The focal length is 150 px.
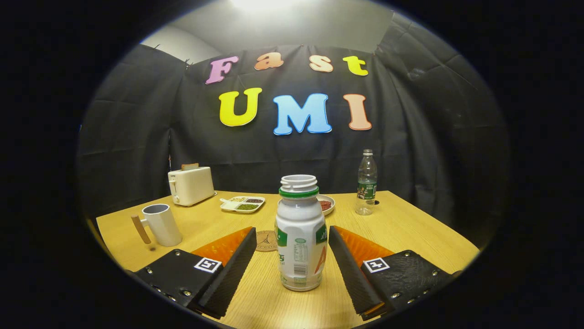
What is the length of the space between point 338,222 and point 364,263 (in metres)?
0.347

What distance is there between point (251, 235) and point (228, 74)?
131.7 cm

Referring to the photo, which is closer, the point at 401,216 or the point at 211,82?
the point at 401,216

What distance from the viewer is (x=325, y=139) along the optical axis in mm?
842

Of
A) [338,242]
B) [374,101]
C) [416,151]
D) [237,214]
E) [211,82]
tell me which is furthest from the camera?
[211,82]

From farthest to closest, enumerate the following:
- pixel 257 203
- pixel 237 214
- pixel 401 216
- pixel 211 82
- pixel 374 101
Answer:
pixel 211 82 → pixel 374 101 → pixel 257 203 → pixel 237 214 → pixel 401 216

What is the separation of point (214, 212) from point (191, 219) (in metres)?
0.097

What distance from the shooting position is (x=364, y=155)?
408 mm

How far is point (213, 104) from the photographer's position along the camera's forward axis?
919mm

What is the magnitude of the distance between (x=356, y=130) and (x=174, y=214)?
1.044 m

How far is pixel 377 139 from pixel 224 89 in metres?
1.162

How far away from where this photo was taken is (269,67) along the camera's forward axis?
82.8cm

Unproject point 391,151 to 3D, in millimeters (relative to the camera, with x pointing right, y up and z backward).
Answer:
(581, 130, -768)

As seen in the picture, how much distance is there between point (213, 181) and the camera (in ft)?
3.158

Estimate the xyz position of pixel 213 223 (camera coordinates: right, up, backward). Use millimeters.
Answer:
(-253, -188, -384)

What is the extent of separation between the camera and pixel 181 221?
37.7cm

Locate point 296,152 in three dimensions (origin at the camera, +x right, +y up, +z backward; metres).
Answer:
(0.006, 0.119, -0.865)

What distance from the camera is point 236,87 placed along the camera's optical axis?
878mm

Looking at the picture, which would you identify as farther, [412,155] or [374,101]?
[374,101]

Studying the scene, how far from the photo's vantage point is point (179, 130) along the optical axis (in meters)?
1.001

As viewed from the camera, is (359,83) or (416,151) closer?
(416,151)

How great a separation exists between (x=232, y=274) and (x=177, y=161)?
1.416m

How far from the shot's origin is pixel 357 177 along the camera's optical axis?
83.9 cm
